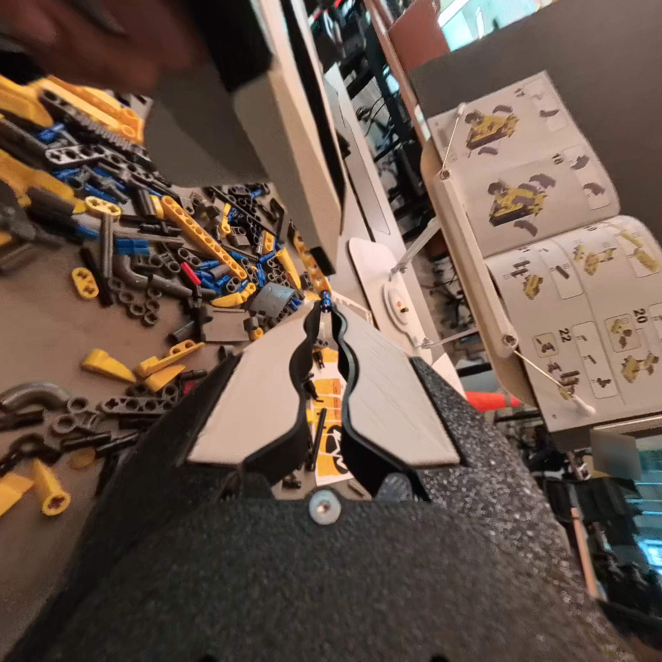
### How much distance lies between point (606, 378) and point (136, 188), point to point?
1) 0.398 metres
2) 0.635 metres
1

### depth of point (452, 173) relative to point (136, 188), how much more
1) 0.230 metres
2) 0.142 metres
3) 0.088 metres
4) 0.373 metres
2

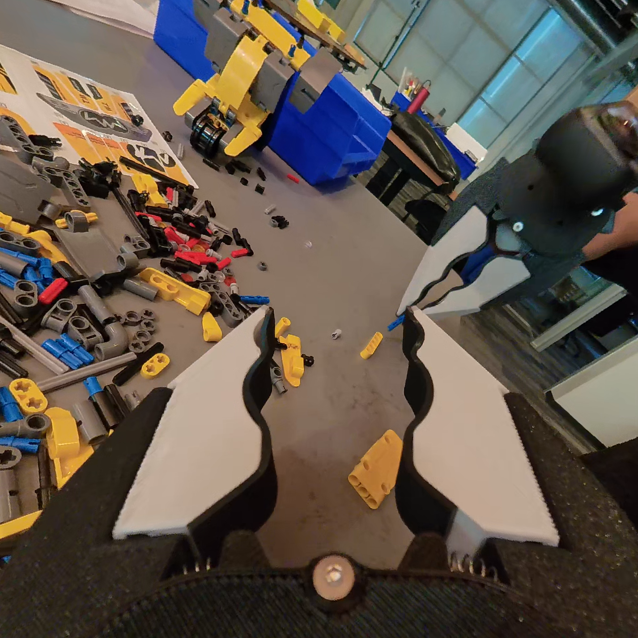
### How much distance lies between point (404, 421) and point (403, 370), point to point?
1) 0.036 metres
2) 0.061 metres
3) 0.012 metres
4) 0.021 metres
2

### depth of point (527, 339) relative to point (94, 76), how much more
1) 2.231 metres
2) 3.430 metres
3) 1.451 metres
2

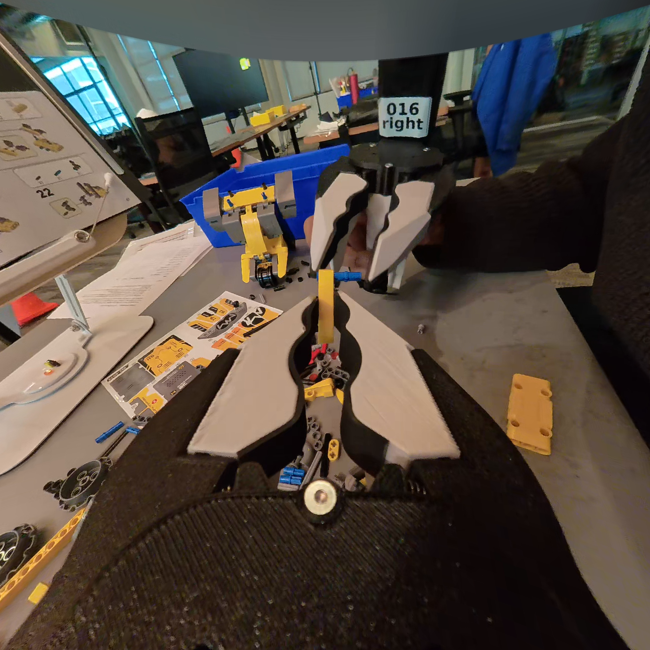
### How much distance lies between point (41, 360) and point (21, 466), point to point?
1) 0.114 metres
2) 0.179 metres
2

### depth of point (91, 451) relative to point (394, 223), how much more
1) 0.158 metres
2) 0.055 metres
3) 0.093 metres
3

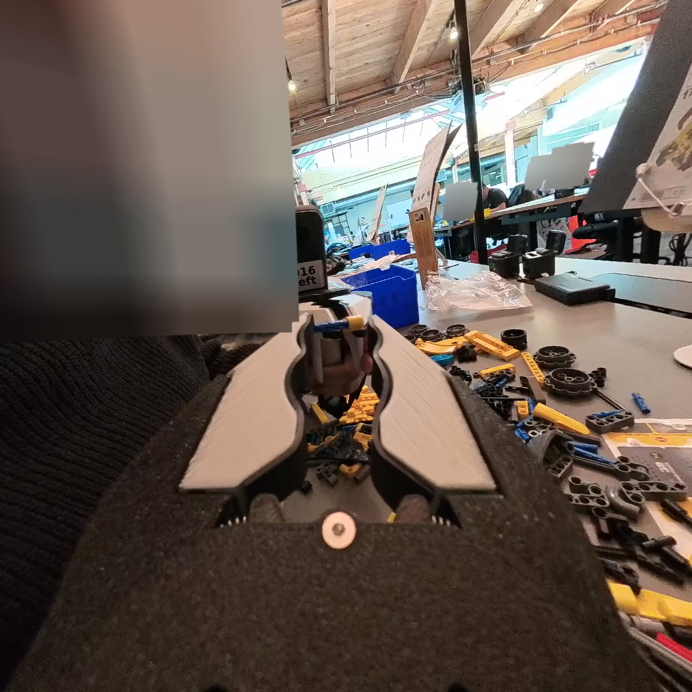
### How much distance lies between point (622, 277) and point (481, 12), point to point?
1) 9.603 metres
2) 6.309 metres
3) 4.145 metres
4) 14.617 metres
2

